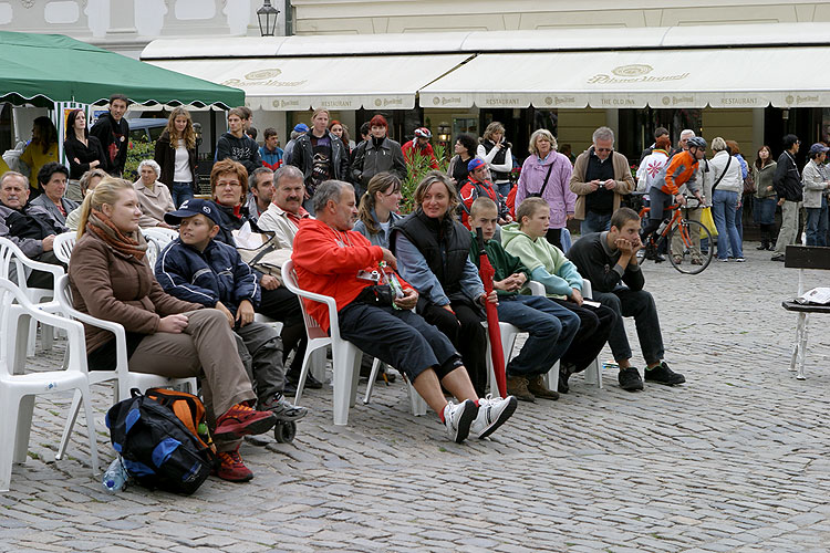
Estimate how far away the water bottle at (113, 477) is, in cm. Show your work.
Opposite edges: (115, 458), (115, 493)
True size ≈ 15.1 cm
Size in pixels = 493 - 458 = 35 px
Focal length ≈ 1310 px
Depth = focal length × true size / size in pixels = 1310 × 15.1 / 35 = 565.2 cm
